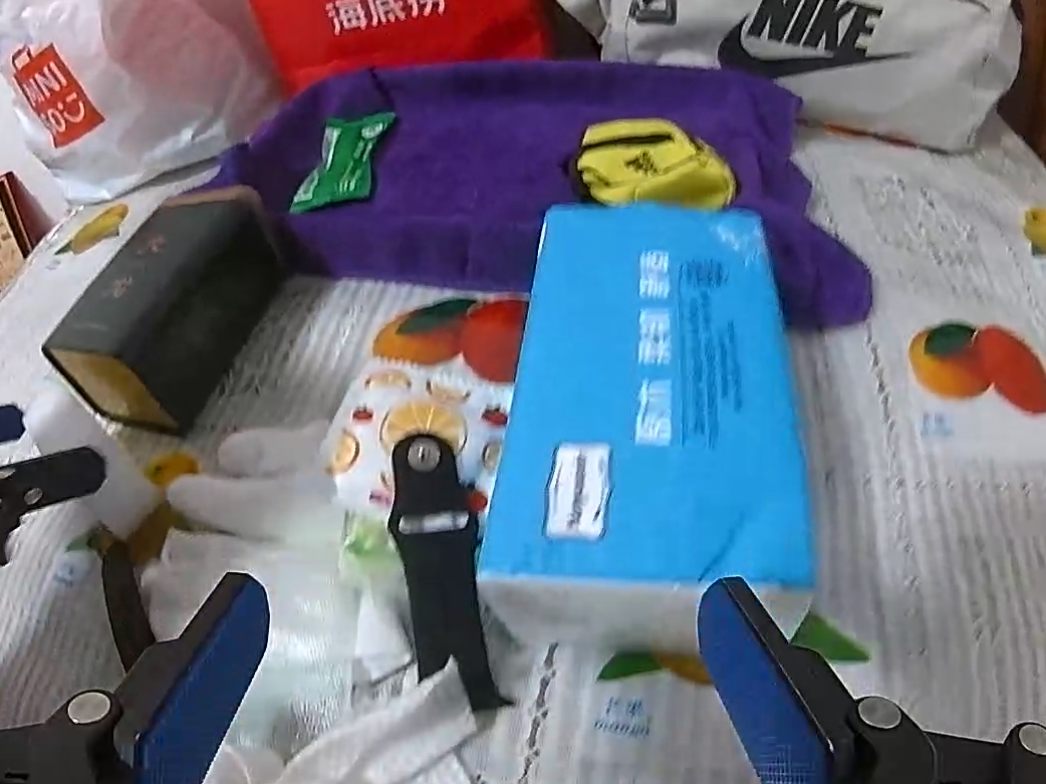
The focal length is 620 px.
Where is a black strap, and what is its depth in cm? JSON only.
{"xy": [435, 556], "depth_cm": 18.5}
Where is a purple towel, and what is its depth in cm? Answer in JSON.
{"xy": [532, 174], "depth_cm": 34.9}
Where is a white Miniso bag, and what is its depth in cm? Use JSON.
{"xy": [79, 33], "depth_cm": 32.9}
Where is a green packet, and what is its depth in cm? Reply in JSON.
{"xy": [342, 164], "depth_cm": 39.2}
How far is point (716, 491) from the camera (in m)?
0.15
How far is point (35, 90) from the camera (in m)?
0.36
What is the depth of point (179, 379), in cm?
26.5
